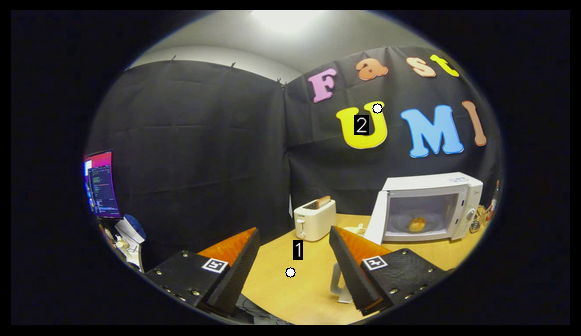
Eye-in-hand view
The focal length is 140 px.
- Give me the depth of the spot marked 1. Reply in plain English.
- The spot marked 1 sits 35.5 cm from the camera.
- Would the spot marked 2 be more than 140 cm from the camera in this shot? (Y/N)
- N
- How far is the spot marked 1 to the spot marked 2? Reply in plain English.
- Going straight from the spot marked 1 to the spot marked 2 covers 99.3 cm.
